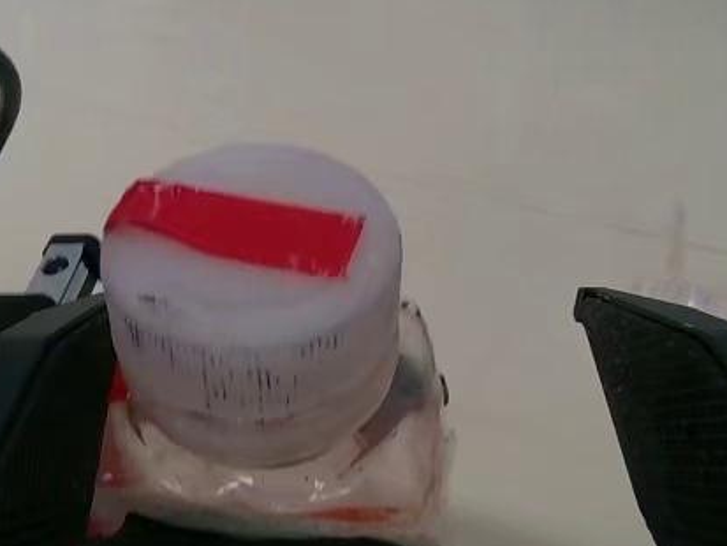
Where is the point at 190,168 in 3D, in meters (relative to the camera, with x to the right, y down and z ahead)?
(-0.024, -0.014, 0.094)

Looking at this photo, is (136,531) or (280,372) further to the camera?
(136,531)

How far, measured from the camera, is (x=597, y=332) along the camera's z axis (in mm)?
102

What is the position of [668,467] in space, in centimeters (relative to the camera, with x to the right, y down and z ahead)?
(3.4, 2.2, 8.4)

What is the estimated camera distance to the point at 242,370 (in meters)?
0.08

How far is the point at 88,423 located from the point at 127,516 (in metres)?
0.03

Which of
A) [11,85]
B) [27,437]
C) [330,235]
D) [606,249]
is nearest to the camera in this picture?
[27,437]

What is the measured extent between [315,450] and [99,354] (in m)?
0.03

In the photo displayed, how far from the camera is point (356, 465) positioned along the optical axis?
95mm

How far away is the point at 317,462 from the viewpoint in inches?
3.68

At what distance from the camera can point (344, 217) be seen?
3.50 inches

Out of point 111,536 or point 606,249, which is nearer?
point 111,536

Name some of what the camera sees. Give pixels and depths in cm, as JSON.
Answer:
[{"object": "bottle", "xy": [257, 372], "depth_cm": 7.9}]

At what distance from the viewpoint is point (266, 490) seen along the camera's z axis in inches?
3.65

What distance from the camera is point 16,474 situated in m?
0.06

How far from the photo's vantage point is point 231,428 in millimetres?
86

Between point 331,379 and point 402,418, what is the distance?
2.3 cm
